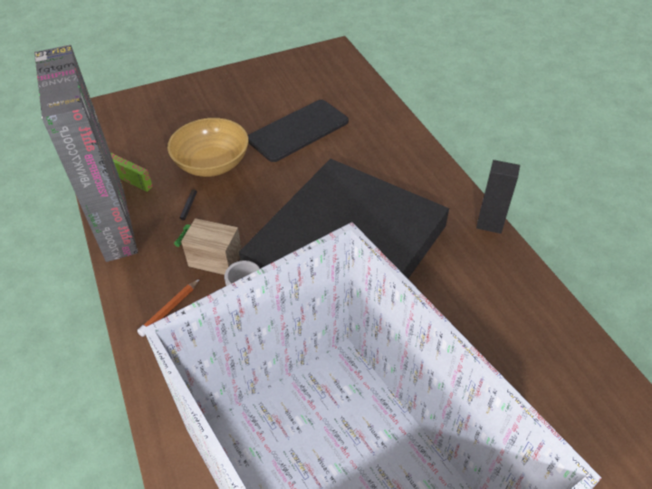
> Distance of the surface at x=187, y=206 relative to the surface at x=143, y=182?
73 millimeters
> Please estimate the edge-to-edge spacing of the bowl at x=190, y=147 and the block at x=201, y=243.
97 millimeters
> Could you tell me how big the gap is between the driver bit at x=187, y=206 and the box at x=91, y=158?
59 millimeters
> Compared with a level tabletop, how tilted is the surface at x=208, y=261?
90°
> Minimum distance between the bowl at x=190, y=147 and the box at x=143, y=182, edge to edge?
35 millimeters
